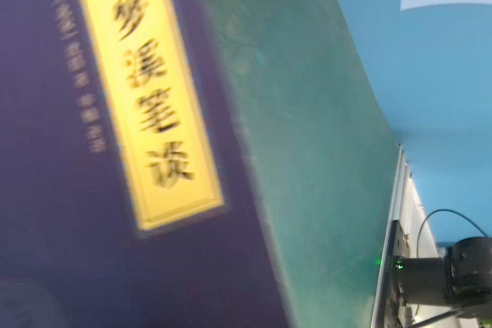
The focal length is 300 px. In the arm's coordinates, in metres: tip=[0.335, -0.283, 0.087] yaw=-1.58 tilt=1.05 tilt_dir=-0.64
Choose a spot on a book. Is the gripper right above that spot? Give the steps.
Book: pixel (21, 53)
Going straight down, the gripper lands at: (118, 300)
Gap right in the picture ~ -0.061 m
Gap up in the picture ~ 0.088 m
Picture right, in the arm's axes = (cos(yaw), sin(yaw)) = (cos(-1.58), sin(-1.58)) = (-0.009, -1.000)
Picture up, in the arm's axes = (-sin(yaw), cos(yaw)) = (1.000, -0.009)
Move = gap right * picture right + gap up * picture up = -0.061 * (-0.009, -1.000) + 0.088 * (1.000, -0.009) = (0.089, 0.060) m
Target = tip + move = (0.335, -0.283) + (0.089, 0.060) = (0.424, -0.223) m
Distance to move = sqrt(0.089**2 + 0.060**2) = 0.107 m
Lined up (within 0.02 m)? 0.107 >= 0.02, so no
